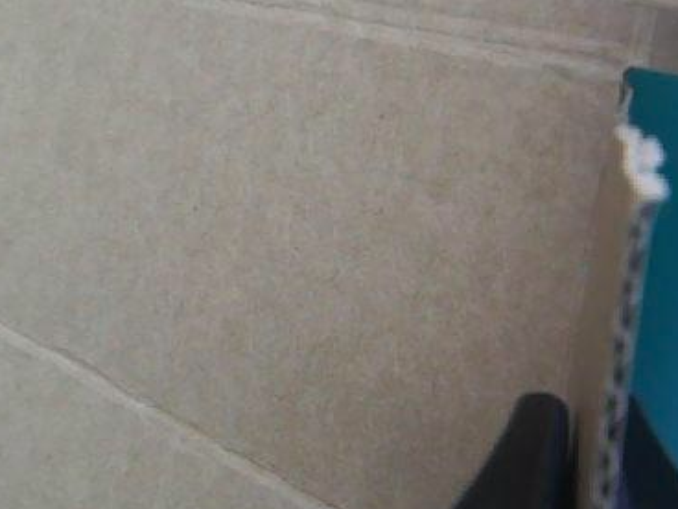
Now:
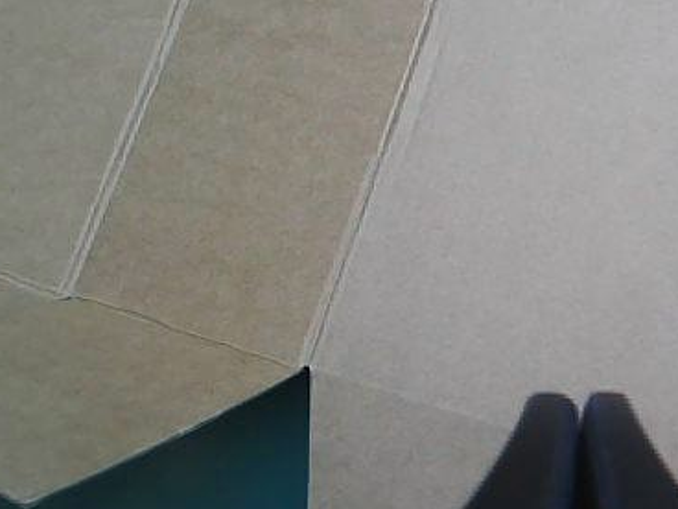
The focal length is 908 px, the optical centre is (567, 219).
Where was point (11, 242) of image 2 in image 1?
out of view
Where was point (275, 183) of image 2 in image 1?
out of view
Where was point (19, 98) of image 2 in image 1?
out of view
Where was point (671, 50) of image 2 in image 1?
out of view
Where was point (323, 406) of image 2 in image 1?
out of view
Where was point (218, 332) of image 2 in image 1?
out of view
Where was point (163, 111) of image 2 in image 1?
out of view
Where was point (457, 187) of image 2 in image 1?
out of view
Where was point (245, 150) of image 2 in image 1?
out of view
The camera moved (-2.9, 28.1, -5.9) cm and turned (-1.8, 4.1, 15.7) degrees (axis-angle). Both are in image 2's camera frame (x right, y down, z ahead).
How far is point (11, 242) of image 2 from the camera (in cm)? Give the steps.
In image 1: out of view, so can't triangulate
Estimated depth ≈ 31.5 cm
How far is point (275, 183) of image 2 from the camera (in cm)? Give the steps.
In image 1: out of view, so can't triangulate
Estimated depth ≈ 30.7 cm
